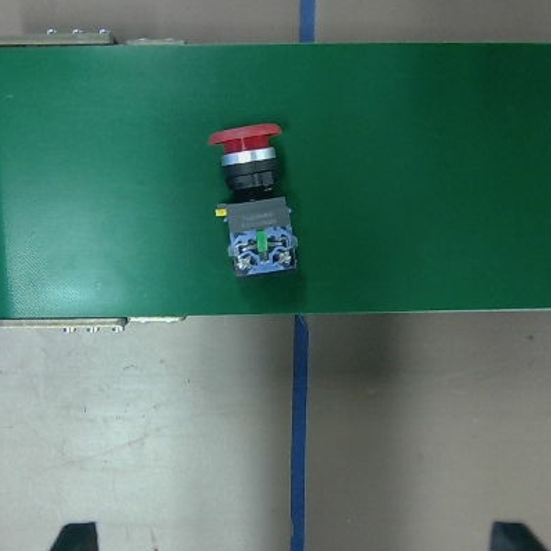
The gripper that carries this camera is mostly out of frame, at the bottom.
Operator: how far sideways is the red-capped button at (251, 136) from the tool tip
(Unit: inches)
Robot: Left by 0.5in.
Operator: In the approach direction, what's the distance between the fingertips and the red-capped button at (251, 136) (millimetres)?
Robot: 209mm.
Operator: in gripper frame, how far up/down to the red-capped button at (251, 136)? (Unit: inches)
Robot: Up by 5.0in.
